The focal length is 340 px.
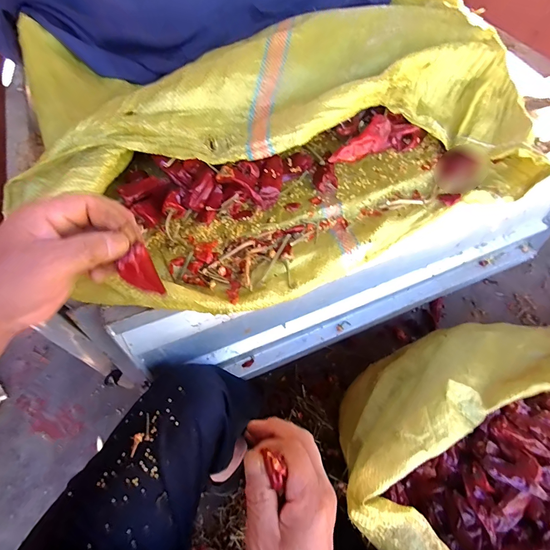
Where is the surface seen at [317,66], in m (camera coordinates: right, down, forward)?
(0.062, -0.301, 0.496)

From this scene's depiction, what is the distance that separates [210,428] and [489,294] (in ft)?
3.00

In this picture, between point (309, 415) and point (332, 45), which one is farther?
point (309, 415)

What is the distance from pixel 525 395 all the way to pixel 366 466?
0.921ft

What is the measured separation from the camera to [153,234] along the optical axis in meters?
0.43

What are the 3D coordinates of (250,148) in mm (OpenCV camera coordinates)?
(-30, -158, 428)

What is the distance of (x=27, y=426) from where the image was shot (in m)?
0.83

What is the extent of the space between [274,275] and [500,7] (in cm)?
132.7

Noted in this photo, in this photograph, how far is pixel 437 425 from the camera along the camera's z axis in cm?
44.9

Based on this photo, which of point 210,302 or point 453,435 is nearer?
point 210,302

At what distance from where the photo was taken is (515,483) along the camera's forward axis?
0.44m

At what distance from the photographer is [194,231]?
1.417 feet

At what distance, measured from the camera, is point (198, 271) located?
1.331 ft

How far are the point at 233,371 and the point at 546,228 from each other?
0.70 meters

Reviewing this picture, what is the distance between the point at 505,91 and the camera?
53.5 cm

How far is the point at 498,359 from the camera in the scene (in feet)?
1.83

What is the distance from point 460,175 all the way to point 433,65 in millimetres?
162

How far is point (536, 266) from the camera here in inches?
41.51

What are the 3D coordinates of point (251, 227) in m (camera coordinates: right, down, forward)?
(-0.030, -0.061, 0.442)

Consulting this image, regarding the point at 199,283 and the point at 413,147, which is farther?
the point at 413,147

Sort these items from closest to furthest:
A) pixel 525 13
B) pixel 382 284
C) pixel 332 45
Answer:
pixel 332 45, pixel 382 284, pixel 525 13

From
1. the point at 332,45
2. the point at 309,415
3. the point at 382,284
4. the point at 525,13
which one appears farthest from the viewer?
the point at 525,13

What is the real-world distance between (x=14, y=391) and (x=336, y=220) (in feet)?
3.01
